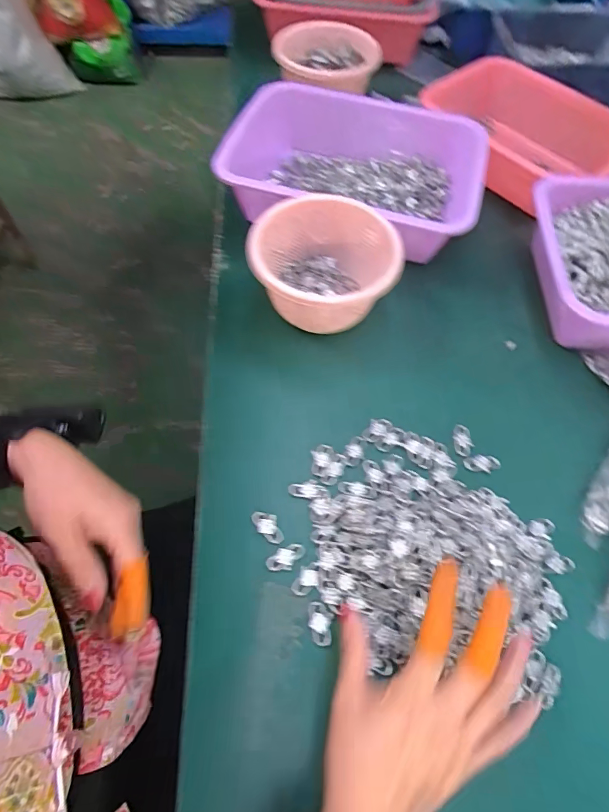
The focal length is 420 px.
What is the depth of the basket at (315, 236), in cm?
45.4
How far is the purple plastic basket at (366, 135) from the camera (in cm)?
53.9
